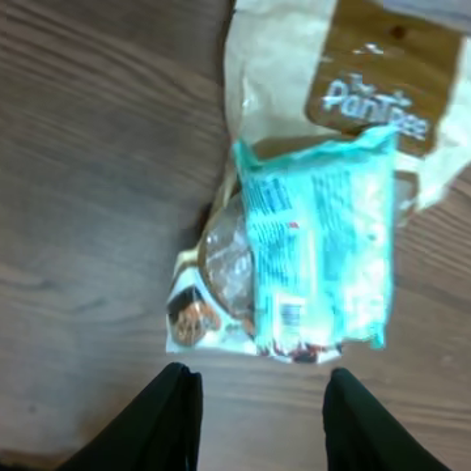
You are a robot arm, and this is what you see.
the green packet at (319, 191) horizontal side vs hand	Right
jaw tips to the green packet forward along the gripper's axis	4.7 inches
